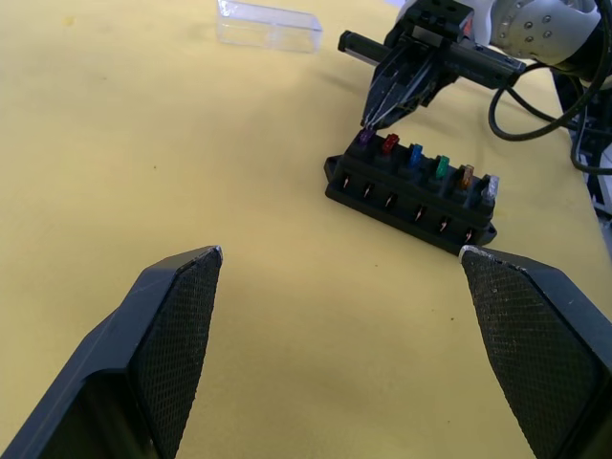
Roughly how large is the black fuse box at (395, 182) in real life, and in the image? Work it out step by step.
Actual size ~ 10.4 cm
Edges: (331, 156), (491, 222)
Apparent size = sqrt((491 - 331)**2 + (222 - 156)**2) = 173 px
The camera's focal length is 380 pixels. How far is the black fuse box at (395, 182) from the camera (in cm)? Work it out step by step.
Depth = focal length * actual size / apparent size = 380 * 10.4 / 173 = 22.8 cm
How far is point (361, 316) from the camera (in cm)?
18.9
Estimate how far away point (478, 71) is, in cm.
24.0
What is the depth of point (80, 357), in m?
0.06
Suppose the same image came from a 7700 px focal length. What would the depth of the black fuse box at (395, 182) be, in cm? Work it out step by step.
Depth = focal length * actual size / apparent size = 7700 * 10.4 / 173 = 462.9 cm
